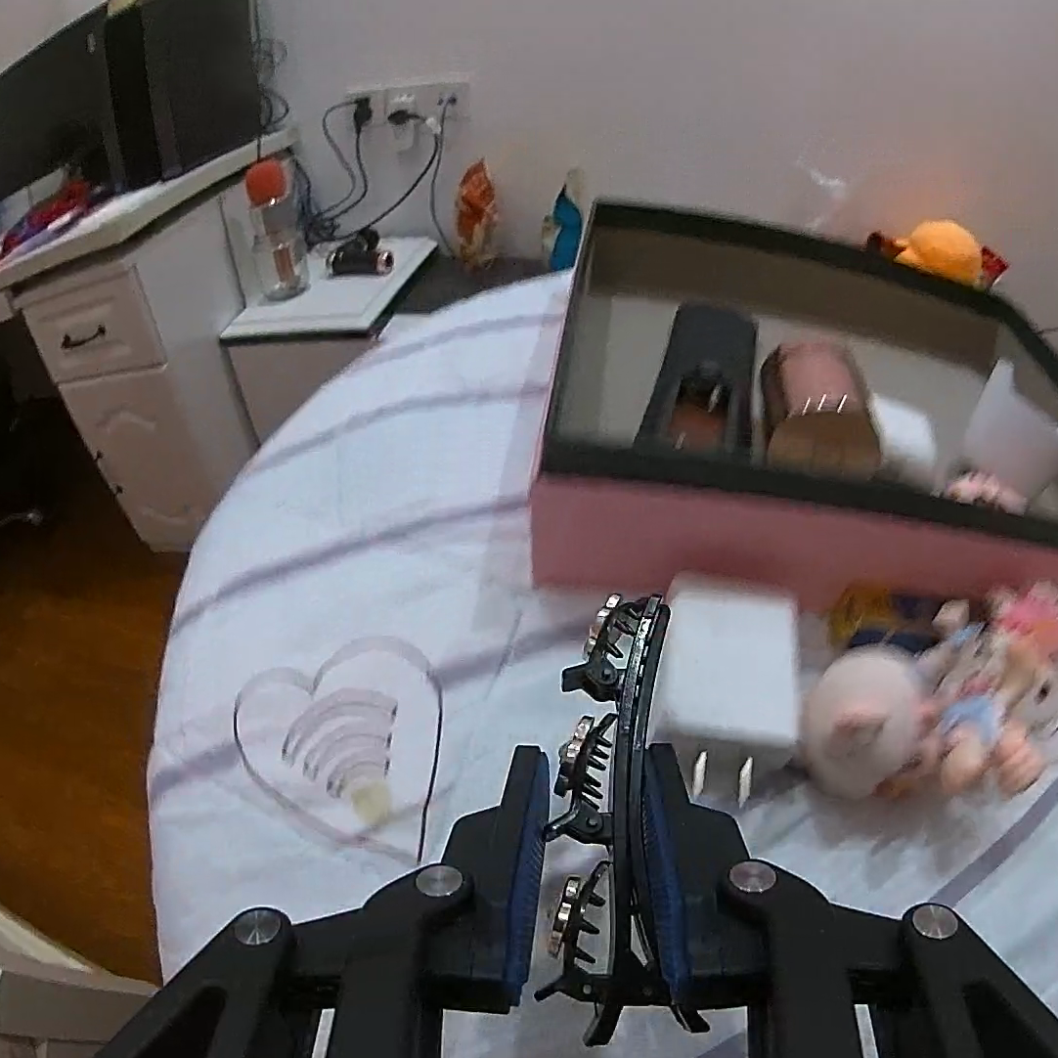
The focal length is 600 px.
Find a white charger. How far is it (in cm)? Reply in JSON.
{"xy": [728, 696], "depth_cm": 15.5}
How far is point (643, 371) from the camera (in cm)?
27.1
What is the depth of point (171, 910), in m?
0.13
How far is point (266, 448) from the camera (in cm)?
23.6
